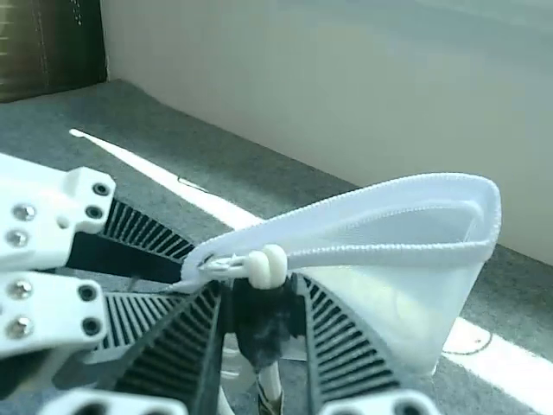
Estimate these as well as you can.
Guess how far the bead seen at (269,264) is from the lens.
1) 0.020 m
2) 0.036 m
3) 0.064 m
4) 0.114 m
4)
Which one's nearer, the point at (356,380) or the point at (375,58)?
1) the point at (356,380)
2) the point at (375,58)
1)
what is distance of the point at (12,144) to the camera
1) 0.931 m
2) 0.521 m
2)
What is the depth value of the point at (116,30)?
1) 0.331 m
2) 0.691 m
2)
